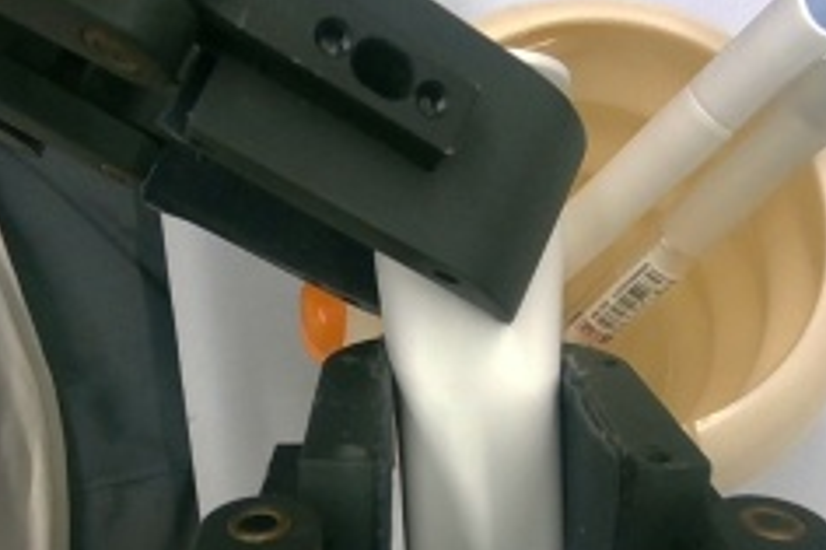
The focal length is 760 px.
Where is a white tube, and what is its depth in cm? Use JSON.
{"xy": [470, 362], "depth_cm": 9.0}
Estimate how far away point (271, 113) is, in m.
0.07
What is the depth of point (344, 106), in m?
0.07
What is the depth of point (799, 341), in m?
0.13
